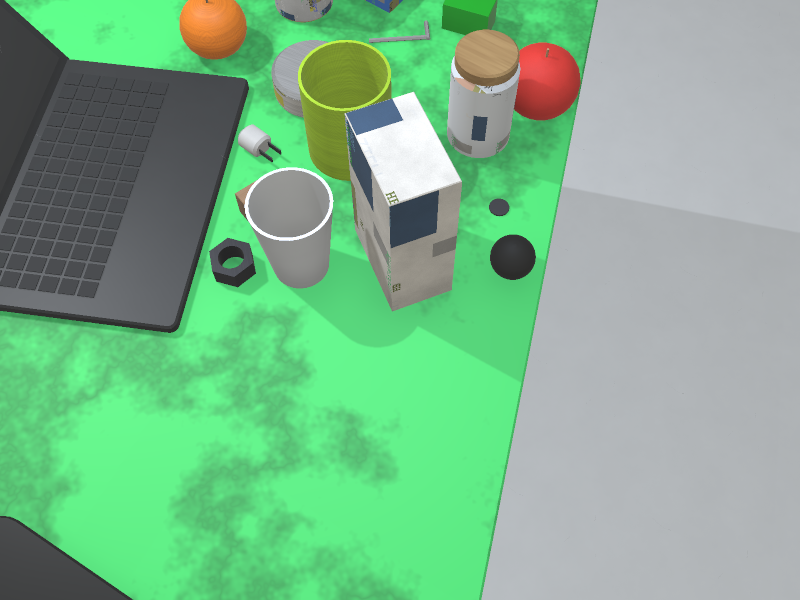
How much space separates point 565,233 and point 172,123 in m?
0.878

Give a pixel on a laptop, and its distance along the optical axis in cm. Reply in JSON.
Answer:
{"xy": [105, 181], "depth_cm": 88.1}

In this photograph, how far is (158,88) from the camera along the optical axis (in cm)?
93.8

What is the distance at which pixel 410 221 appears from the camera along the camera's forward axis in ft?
2.300

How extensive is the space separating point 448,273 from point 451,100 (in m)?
0.179

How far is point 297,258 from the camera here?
774mm

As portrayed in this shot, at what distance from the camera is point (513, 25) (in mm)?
996

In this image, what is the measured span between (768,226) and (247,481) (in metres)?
1.216

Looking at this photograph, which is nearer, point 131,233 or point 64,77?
point 131,233

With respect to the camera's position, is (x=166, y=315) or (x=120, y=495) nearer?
(x=120, y=495)

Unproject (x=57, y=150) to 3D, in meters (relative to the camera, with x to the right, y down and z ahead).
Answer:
(-0.350, -0.153, 0.900)

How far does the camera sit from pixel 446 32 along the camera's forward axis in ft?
3.254

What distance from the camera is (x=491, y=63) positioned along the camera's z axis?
2.646 feet

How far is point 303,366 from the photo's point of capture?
31.44 inches

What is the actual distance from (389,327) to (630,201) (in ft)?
3.137

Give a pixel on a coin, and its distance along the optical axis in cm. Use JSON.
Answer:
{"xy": [499, 207], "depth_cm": 87.7}

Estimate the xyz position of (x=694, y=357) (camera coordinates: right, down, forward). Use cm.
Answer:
(49.8, 9.7, 148.9)

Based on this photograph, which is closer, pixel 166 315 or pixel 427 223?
pixel 427 223

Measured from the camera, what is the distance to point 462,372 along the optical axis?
79.5cm
